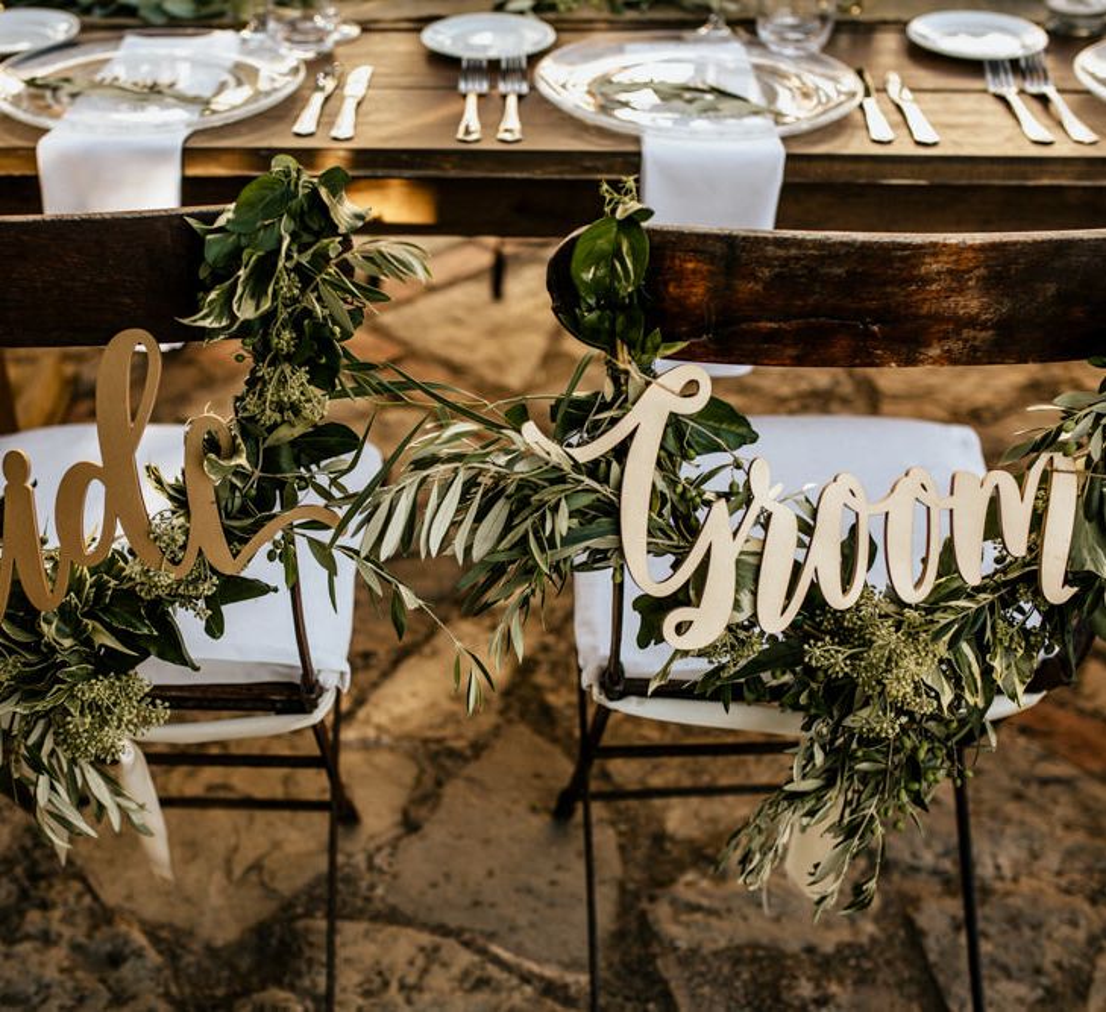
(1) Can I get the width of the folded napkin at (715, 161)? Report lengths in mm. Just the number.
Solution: 130
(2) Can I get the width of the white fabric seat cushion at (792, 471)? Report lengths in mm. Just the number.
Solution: 395
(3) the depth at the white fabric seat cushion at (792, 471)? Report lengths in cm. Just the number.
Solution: 183.4
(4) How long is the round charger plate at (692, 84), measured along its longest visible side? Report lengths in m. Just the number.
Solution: 0.323
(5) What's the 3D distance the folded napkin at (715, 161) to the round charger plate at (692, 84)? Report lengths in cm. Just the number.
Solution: 15.8
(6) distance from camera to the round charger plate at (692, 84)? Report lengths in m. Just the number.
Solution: 1.964
